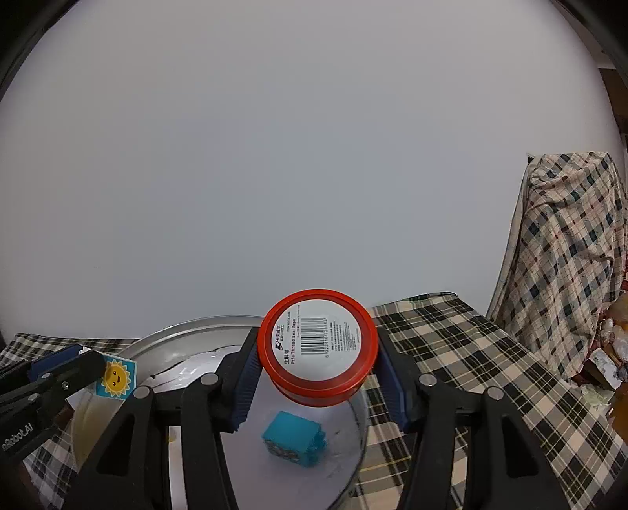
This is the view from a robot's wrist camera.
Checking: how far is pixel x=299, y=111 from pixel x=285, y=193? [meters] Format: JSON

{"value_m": 0.117}

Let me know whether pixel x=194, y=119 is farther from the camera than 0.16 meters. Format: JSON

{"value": true}

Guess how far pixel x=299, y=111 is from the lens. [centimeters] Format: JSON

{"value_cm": 26.9}

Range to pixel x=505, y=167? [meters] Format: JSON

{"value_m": 0.350}

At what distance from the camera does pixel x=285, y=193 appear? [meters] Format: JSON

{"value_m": 0.308}

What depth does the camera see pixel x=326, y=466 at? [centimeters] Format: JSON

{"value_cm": 14.8}

